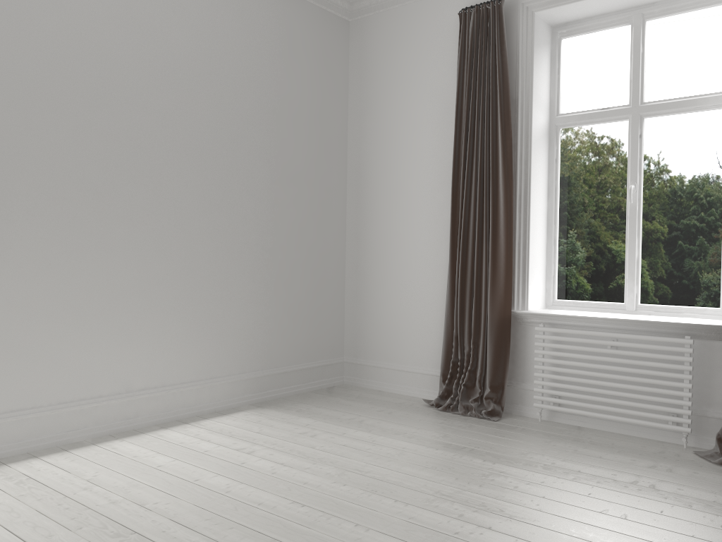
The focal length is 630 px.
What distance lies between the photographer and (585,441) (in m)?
3.48

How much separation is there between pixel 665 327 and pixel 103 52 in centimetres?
344

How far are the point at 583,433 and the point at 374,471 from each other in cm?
143

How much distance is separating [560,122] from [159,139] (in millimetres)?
2605

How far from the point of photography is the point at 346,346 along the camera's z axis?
5.01 metres

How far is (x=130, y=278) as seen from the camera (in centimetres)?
355

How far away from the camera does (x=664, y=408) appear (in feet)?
11.2

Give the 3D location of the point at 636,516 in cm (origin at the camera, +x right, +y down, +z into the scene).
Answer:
(108, 96, 245)

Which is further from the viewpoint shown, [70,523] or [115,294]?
[115,294]

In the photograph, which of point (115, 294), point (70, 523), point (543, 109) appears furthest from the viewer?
point (543, 109)

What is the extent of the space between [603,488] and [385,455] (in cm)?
103

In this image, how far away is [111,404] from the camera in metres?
3.47

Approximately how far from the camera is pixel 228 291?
161 inches

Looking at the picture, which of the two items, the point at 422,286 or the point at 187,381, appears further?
the point at 422,286

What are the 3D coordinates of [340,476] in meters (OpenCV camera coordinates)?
(-0.09, 0.94, 2.84)

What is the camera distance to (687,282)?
12.4ft

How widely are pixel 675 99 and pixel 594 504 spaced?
8.33 ft

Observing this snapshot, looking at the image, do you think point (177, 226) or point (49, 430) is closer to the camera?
point (49, 430)

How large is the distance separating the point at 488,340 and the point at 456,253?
630 millimetres

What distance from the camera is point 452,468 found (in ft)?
9.81

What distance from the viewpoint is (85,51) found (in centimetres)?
332

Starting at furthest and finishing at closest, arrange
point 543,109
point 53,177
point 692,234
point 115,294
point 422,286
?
point 422,286 → point 543,109 → point 692,234 → point 115,294 → point 53,177

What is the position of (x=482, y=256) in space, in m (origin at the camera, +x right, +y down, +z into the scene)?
(0.80, -0.10, 4.11)
